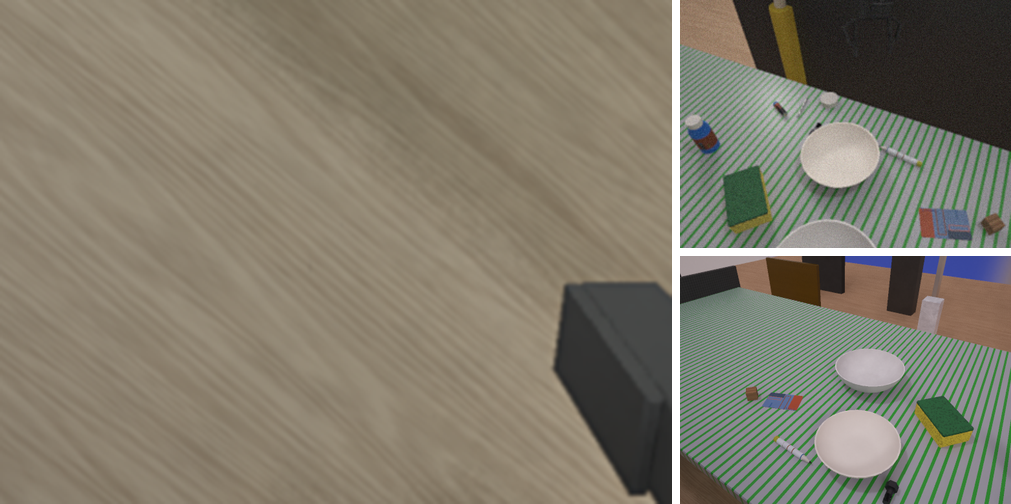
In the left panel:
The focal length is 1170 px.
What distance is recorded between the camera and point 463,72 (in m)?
0.890

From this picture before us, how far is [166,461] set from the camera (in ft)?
2.754

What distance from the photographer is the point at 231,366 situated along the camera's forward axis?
2.788 ft

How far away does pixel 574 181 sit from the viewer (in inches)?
35.93

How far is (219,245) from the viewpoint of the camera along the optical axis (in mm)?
846

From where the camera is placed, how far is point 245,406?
853 mm

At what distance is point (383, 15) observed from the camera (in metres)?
0.875
